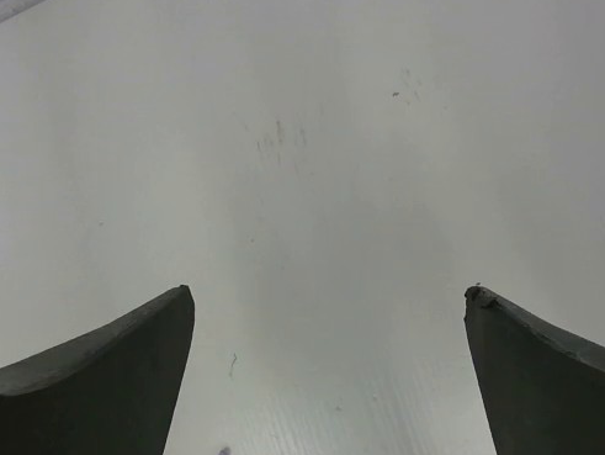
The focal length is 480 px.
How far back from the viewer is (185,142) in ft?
1.327

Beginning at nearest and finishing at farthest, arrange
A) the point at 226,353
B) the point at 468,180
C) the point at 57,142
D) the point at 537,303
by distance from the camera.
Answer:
the point at 537,303, the point at 468,180, the point at 226,353, the point at 57,142

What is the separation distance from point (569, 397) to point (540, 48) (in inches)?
12.95

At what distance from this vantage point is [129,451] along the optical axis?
0.341 ft

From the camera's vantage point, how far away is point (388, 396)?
0.316 m

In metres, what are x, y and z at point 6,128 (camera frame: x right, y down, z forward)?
(-0.272, -0.091, 0.461)

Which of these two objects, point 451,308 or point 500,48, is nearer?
point 451,308

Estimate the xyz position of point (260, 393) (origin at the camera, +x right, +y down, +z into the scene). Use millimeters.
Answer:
(-30, 118, 341)

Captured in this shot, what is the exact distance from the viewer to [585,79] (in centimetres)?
32.6

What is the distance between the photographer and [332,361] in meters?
0.332

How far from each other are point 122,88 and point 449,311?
0.334 m

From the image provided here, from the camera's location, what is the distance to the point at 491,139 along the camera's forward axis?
33.5 centimetres

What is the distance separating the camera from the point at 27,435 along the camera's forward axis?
0.070 m

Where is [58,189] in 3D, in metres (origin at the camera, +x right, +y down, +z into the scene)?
(-0.211, -0.033, 0.430)

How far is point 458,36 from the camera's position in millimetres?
359

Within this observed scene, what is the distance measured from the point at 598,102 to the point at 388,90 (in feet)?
0.481

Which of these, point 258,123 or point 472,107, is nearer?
point 472,107

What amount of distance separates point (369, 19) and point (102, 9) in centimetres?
25.3

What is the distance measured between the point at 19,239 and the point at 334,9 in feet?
1.088

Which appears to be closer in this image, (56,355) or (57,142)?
(56,355)

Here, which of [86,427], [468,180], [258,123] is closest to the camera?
[86,427]

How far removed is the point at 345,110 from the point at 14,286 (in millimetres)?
315

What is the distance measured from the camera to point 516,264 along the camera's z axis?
31.1 centimetres
